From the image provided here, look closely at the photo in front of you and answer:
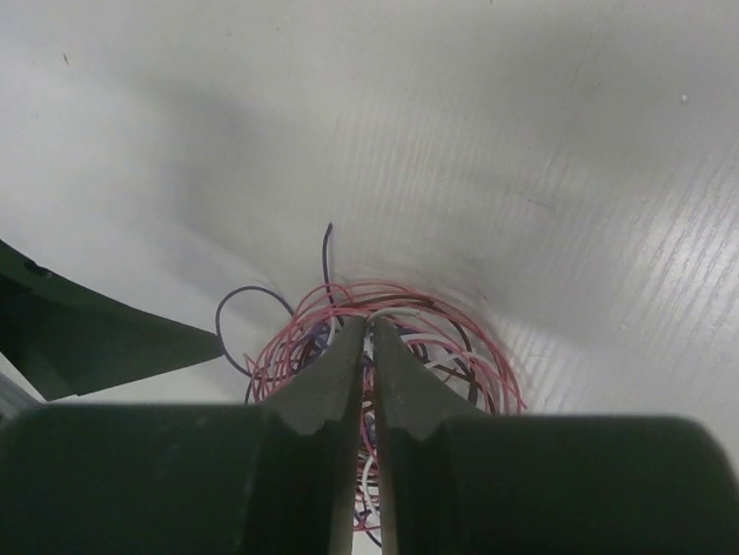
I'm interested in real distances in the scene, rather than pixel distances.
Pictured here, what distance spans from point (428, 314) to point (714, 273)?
0.105m

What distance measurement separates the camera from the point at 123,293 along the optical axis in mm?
300

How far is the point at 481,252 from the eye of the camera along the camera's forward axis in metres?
0.191

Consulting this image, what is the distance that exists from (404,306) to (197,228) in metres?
0.132

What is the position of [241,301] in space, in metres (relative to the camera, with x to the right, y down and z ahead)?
(-0.071, 0.013, 0.254)

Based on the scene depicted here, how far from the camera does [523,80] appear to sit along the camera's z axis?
17.3 centimetres

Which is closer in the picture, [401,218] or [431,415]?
[431,415]

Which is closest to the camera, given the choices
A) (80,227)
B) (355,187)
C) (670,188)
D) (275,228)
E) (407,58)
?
(670,188)

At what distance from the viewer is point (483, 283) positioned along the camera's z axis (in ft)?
0.631

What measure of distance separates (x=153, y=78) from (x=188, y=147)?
46mm

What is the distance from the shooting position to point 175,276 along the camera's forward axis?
275mm

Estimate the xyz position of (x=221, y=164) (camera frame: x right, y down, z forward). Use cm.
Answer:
(-7.9, -6.0, 24.5)

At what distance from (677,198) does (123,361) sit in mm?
229

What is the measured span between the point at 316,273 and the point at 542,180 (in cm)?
11.2

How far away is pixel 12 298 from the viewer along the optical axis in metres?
0.165

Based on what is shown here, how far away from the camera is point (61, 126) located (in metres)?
0.301

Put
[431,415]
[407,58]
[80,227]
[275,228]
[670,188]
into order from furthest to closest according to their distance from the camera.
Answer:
[80,227] → [275,228] → [407,58] → [670,188] → [431,415]

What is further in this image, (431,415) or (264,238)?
(264,238)

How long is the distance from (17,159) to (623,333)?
400 millimetres

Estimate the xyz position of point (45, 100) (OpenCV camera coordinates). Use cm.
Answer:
(-21.6, -11.8, 30.4)

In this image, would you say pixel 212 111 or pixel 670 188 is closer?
pixel 670 188

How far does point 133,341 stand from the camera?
19.6 centimetres

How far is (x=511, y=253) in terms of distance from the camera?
0.608 ft
